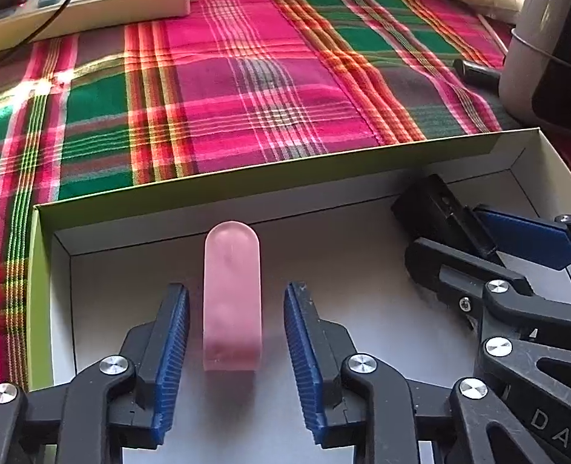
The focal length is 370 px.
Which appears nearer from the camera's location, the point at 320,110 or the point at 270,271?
the point at 270,271

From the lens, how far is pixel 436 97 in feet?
0.73

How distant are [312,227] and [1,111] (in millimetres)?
194

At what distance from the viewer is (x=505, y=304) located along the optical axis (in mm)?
91

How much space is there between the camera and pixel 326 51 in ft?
0.76

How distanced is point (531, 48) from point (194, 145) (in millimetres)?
217

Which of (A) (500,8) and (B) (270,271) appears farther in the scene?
(A) (500,8)

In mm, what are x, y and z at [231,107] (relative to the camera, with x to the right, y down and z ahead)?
(-28, -66, 188)

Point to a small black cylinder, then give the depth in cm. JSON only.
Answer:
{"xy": [478, 71], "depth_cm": 24.2}

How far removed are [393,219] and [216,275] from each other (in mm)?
87

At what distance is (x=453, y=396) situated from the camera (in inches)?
2.89

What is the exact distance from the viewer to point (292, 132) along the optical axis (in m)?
0.18

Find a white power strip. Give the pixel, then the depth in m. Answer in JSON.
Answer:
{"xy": [104, 10], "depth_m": 0.213}

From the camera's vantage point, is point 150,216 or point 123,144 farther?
point 123,144

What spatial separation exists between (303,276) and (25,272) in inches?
4.42

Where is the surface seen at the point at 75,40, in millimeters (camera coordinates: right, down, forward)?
(-148, -137, 212)

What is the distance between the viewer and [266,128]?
184 mm

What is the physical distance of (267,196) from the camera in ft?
0.45

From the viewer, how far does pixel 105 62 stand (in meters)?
0.20
